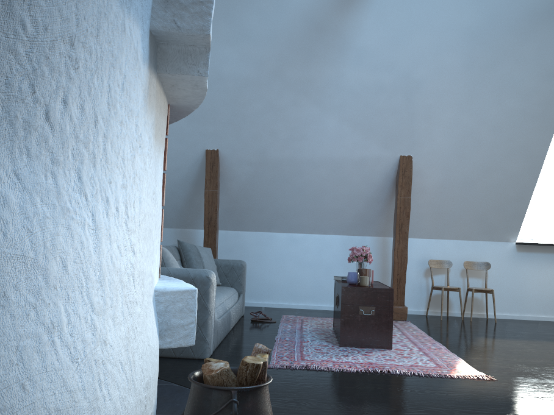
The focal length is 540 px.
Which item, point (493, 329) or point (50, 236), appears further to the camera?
point (493, 329)

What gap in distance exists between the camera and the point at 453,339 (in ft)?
16.5

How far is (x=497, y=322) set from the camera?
6402mm

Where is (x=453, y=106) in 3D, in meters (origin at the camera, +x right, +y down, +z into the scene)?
(1.87, -1.07, 5.74)

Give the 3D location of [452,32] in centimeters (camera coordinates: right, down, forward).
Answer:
(171, -170, 528)

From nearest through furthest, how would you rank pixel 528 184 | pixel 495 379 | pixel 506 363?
pixel 495 379, pixel 506 363, pixel 528 184

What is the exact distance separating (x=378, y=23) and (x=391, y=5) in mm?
198

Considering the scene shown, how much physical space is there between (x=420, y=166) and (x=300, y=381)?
3643mm

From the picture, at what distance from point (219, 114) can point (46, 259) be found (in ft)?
16.5

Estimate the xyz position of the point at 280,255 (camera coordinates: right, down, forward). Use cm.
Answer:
(5, 61, 691)

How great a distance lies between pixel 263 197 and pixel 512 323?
3.28 metres

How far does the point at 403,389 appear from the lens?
3.18m

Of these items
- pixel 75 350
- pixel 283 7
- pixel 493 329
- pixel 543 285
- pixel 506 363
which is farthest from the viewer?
pixel 543 285

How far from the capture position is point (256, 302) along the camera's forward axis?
22.6ft

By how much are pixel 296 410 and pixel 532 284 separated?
5097mm

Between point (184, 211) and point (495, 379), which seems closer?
point (495, 379)

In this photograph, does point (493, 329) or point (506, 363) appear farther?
point (493, 329)

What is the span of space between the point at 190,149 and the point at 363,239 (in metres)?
2.44

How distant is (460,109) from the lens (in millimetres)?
5758

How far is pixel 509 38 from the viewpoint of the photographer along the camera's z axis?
17.3 feet

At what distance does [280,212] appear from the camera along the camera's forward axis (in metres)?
6.74

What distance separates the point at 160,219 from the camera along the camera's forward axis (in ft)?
6.77

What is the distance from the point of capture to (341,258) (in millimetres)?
6875
